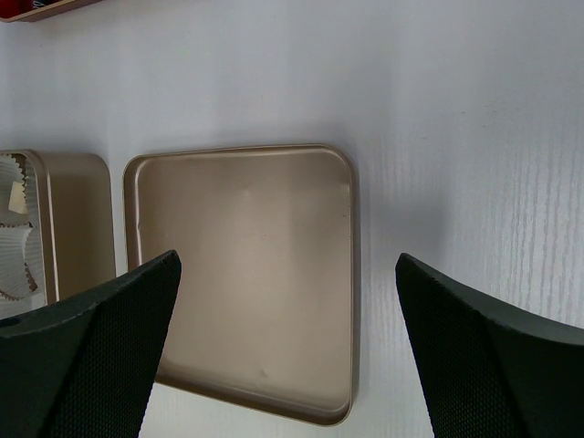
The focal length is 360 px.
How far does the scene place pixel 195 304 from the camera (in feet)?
0.93

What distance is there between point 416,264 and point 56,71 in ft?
1.15

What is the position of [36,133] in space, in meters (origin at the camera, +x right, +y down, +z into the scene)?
(-0.244, -0.080, 0.335)

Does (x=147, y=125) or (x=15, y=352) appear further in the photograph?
(x=147, y=125)

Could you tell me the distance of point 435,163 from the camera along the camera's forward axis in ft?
0.67

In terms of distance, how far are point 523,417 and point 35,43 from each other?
1.401 feet

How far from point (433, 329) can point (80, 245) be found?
27.1 cm

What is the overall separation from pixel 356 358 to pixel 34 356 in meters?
0.20

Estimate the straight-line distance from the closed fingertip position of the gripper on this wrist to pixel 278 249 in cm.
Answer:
10.0

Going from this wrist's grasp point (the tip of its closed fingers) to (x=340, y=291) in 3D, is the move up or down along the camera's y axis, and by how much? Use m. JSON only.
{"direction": "down", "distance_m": 0.030}

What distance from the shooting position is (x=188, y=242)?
0.28m

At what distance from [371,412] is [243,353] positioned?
10.0cm

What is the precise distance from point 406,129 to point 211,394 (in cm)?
24.2

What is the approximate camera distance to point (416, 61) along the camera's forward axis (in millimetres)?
203

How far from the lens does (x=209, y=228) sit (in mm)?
270

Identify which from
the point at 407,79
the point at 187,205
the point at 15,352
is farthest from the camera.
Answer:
the point at 187,205

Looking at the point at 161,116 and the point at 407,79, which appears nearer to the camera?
the point at 407,79

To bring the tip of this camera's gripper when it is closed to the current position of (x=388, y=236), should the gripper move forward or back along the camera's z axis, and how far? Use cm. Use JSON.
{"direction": "forward", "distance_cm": 7.0}

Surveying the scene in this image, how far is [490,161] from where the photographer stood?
7.63 inches

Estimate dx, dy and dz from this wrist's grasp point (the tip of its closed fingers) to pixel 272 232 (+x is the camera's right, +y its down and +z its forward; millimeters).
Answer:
(-12, -9, 100)

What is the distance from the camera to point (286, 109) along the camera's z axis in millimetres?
237

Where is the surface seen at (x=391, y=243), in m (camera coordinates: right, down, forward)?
(0.060, 0.015, 0.219)

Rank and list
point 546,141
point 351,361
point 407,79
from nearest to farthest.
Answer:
point 546,141, point 407,79, point 351,361

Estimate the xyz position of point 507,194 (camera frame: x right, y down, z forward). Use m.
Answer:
(0.116, -0.013, 0.192)

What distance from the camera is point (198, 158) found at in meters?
0.27

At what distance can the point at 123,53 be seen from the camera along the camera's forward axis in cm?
28.5

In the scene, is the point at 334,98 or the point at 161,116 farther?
the point at 161,116
